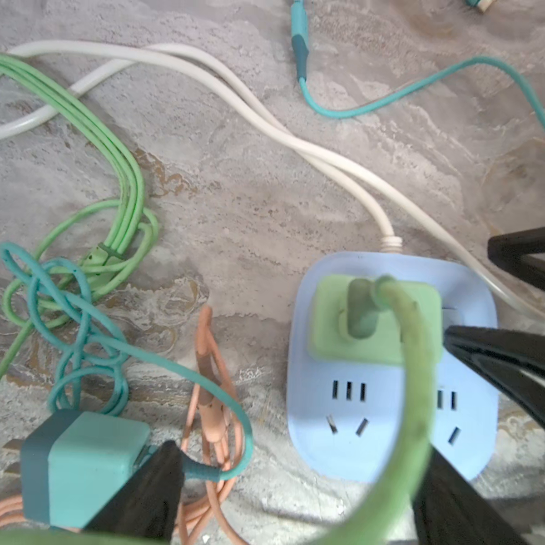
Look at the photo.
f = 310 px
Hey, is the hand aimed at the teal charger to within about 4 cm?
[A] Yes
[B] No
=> B
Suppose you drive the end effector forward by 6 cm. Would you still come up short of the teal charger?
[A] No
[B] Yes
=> A
